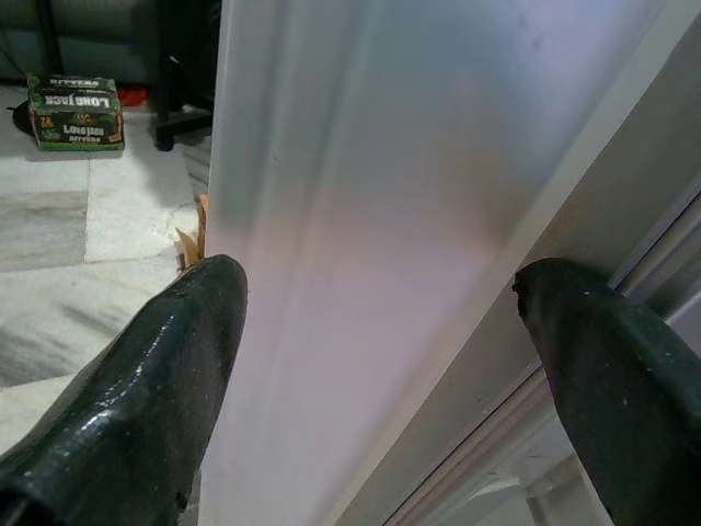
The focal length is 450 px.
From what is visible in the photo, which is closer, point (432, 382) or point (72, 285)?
point (432, 382)

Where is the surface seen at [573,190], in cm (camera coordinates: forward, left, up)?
(8.9, -4.5, 1.3)

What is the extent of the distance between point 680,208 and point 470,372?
67 mm

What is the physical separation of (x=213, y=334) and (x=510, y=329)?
0.069 metres

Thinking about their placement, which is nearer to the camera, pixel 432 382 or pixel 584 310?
pixel 584 310

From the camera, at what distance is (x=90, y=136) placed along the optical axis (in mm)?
1153

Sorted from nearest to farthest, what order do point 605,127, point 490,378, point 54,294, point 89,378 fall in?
point 89,378 < point 605,127 < point 490,378 < point 54,294

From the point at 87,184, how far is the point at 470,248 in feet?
3.970

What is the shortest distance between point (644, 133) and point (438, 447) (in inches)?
4.49

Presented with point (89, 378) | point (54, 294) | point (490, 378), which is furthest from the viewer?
point (54, 294)

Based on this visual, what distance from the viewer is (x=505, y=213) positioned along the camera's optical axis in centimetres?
10.6

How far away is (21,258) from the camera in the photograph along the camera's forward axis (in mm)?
950

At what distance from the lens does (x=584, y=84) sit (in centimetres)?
8.8

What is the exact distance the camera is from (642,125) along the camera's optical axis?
0.077 m

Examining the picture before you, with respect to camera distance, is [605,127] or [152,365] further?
[605,127]

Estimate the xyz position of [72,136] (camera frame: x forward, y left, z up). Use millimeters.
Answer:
(1139, 712, 309)

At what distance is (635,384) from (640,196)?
0.117 ft

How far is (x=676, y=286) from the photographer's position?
8.1cm

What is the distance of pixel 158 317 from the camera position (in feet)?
0.224

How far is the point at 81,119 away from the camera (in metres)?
1.121

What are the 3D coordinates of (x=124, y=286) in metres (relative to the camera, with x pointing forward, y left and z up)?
(0.955, 0.487, -0.064)

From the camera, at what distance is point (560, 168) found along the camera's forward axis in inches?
3.73
